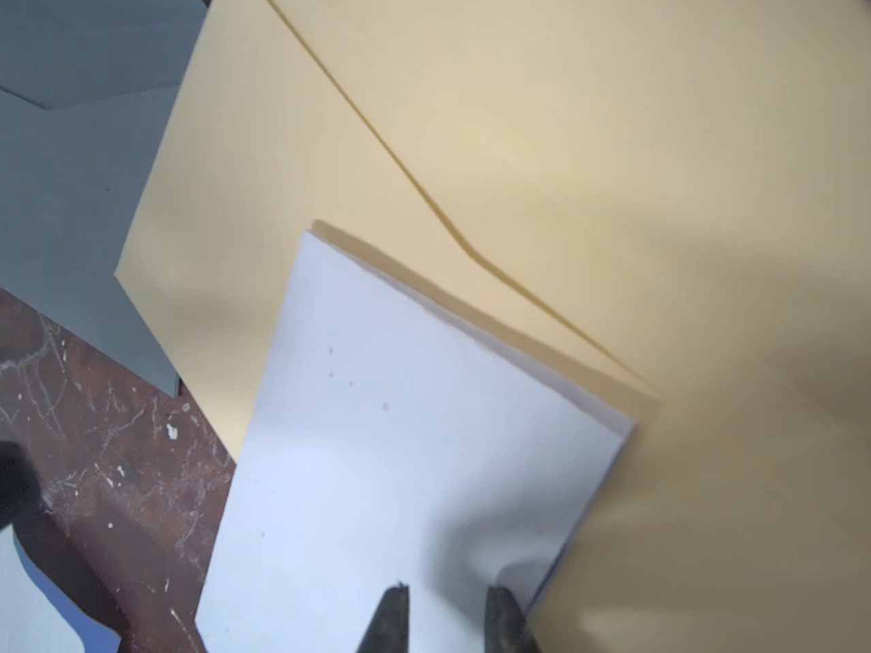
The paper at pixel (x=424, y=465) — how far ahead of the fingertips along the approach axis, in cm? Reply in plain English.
Around 1.8 centimetres forward.
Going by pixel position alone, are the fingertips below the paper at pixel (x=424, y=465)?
Yes.
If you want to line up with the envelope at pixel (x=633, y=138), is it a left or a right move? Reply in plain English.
Right, judging by the image.
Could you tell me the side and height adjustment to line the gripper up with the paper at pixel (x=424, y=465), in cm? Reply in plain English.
0.5 centimetres to the left and 2.0 centimetres up in the tool frame.
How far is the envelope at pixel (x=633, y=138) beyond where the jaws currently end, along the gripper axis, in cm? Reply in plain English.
The envelope at pixel (x=633, y=138): 2.3 centimetres.
